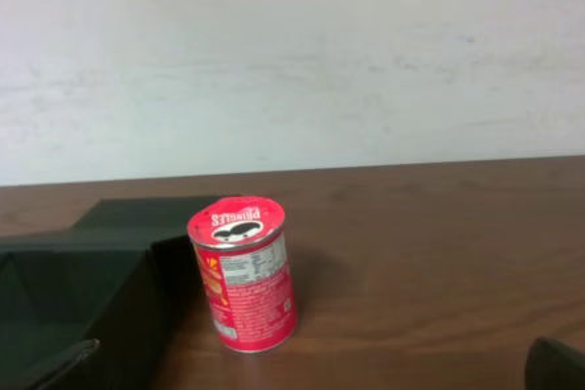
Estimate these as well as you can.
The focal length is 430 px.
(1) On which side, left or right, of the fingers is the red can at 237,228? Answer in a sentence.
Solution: Relative to the end effector, the red can at 237,228 falls on the left.
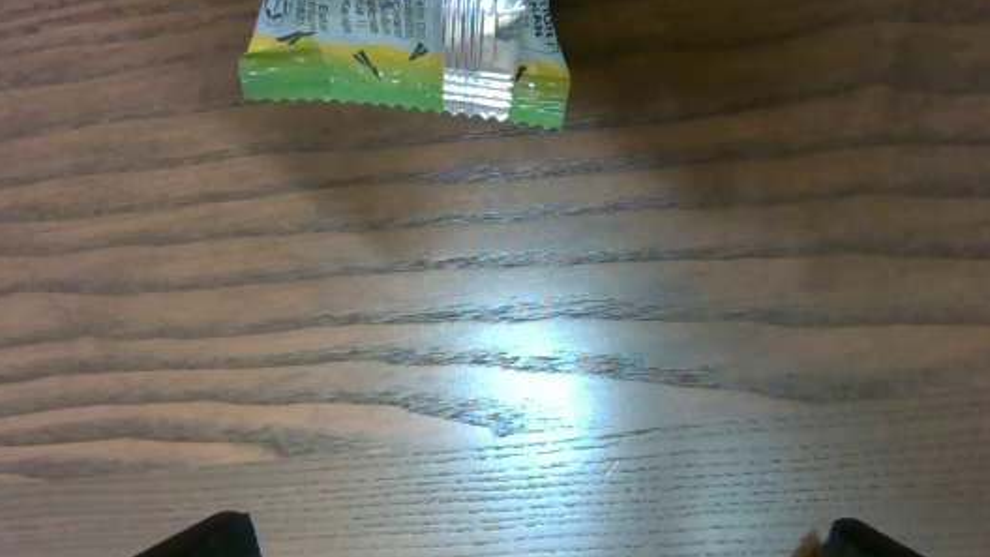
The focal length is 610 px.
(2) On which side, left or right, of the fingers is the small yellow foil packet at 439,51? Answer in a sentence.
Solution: Relative to the end effector, the small yellow foil packet at 439,51 falls on the left.
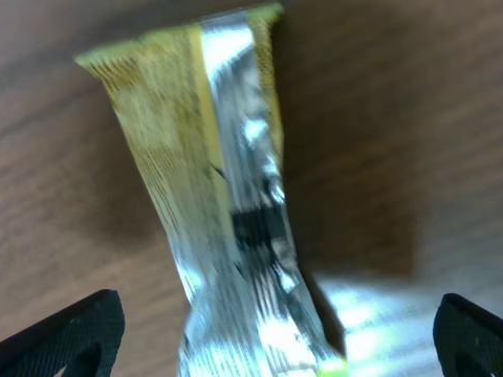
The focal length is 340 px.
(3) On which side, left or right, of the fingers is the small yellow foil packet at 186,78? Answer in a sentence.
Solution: Relative to the end effector, the small yellow foil packet at 186,78 falls on the left.
